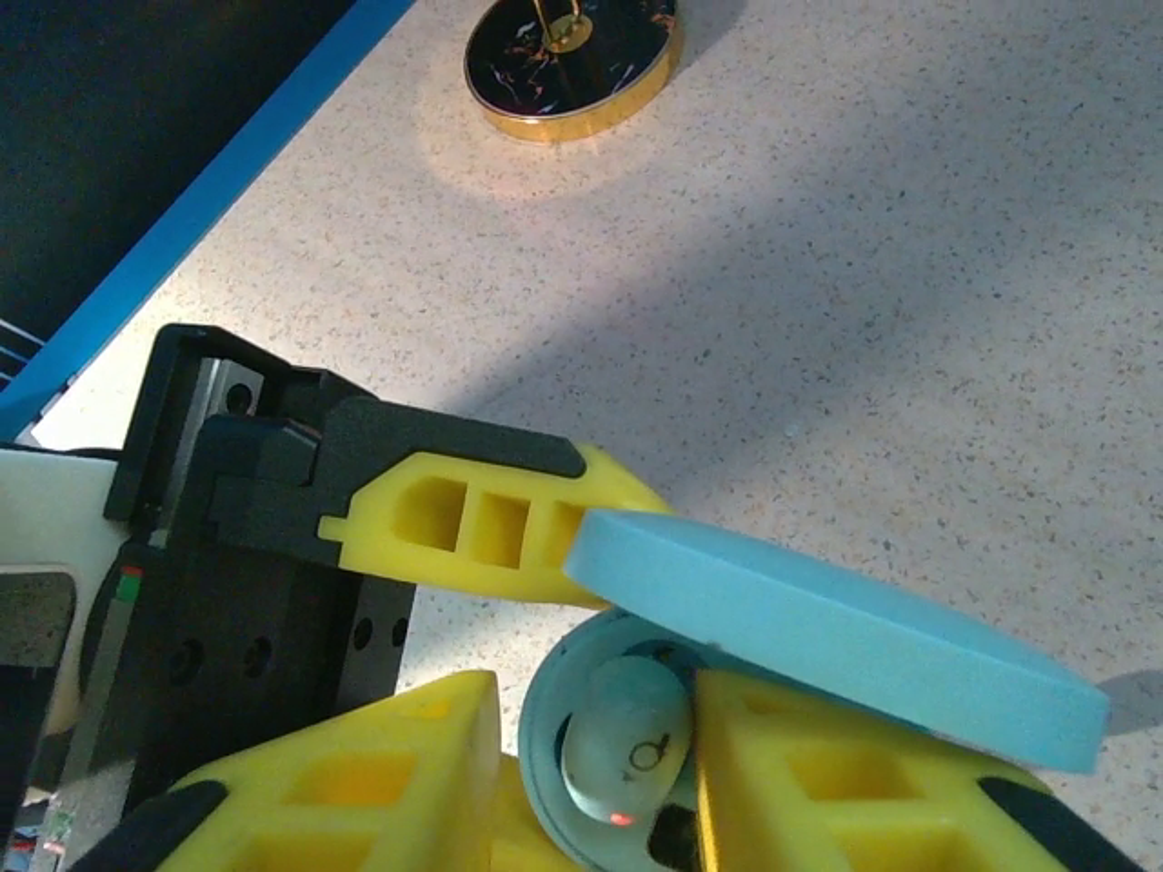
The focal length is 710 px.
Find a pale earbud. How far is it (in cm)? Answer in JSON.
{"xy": [631, 725], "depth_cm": 9.2}
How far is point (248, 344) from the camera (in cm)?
12.5
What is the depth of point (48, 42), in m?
0.477
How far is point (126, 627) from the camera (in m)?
0.104
